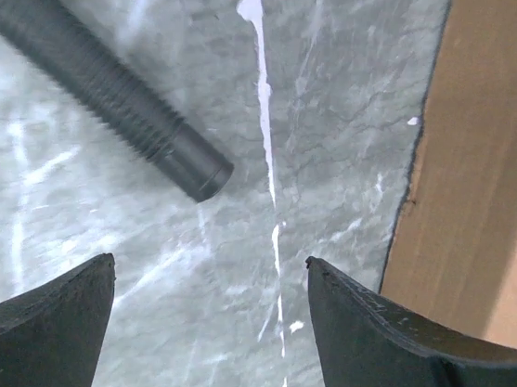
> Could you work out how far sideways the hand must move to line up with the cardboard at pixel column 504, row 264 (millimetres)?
111 millimetres right
